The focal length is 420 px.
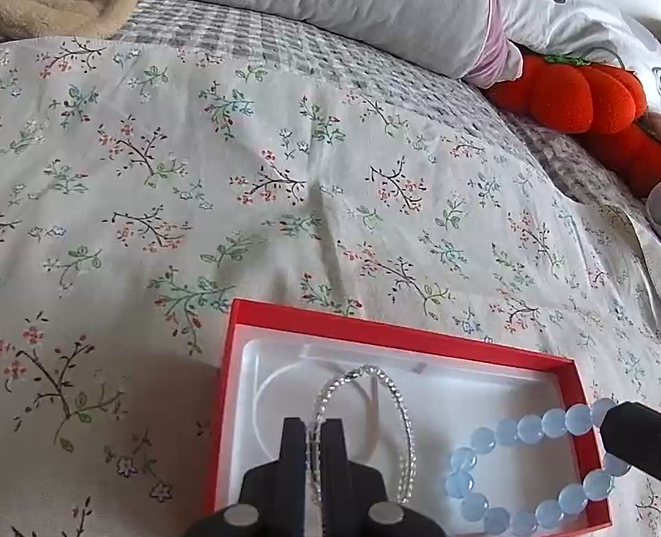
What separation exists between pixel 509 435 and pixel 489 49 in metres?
0.631

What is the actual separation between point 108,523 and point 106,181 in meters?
0.228

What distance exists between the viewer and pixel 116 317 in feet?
0.614

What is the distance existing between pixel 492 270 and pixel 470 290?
65mm

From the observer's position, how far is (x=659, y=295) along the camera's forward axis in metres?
0.422

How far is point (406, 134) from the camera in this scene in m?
0.376

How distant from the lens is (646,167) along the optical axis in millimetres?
643

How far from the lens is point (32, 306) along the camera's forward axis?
0.567 feet

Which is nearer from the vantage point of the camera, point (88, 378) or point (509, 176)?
point (88, 378)

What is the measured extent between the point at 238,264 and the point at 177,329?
60 mm

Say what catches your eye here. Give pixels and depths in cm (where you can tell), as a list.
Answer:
- pale blue bead bracelet (525, 434)
- red jewelry box (401, 332): 17.3 cm
- silver crystal bracelet (401, 416)

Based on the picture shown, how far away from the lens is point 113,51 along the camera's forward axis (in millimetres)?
294

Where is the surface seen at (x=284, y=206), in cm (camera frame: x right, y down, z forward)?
(-3.4, -4.6, 31.1)

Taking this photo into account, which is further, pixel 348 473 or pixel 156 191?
pixel 156 191

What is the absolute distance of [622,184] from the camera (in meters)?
0.667

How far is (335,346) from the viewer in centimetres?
17.2

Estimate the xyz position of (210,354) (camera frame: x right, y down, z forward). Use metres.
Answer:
(-0.056, 0.040, 0.190)

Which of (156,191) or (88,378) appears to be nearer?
(88,378)
